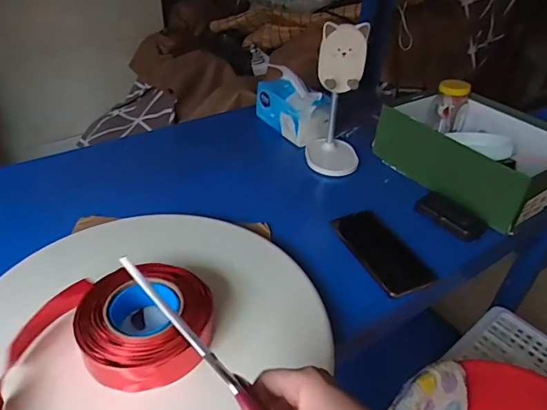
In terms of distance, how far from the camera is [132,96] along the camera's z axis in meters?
1.478

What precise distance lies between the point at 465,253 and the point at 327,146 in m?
0.329

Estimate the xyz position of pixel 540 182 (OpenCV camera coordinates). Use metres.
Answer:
(0.478, -0.040, 0.773)

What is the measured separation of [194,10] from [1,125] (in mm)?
761

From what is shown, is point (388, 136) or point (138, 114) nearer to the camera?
point (388, 136)

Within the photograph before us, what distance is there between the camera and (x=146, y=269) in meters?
0.496

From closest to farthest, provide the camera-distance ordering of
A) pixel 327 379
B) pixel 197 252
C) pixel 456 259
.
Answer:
1. pixel 327 379
2. pixel 197 252
3. pixel 456 259

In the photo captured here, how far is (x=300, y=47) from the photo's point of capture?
3.710ft

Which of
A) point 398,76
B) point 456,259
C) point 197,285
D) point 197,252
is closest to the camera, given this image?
point 197,285

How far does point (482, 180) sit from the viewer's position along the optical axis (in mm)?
672

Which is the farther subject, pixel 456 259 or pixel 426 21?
pixel 426 21

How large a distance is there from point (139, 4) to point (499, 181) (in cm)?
128.5

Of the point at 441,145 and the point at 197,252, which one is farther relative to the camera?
the point at 441,145

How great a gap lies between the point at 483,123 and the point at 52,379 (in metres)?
0.852

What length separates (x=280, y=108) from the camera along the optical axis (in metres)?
0.896

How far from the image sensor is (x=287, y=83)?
89.2 centimetres

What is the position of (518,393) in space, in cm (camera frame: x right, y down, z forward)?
(34.9, 26.9, 61.6)

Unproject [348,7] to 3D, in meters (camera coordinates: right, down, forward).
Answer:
(0.213, -0.563, 1.230)

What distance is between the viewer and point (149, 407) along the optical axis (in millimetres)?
411

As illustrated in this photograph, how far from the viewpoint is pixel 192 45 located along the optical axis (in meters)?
1.506

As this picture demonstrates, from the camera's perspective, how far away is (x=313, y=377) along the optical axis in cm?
33.0

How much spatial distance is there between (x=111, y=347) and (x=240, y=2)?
1261 millimetres

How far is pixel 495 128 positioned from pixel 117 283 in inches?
29.61
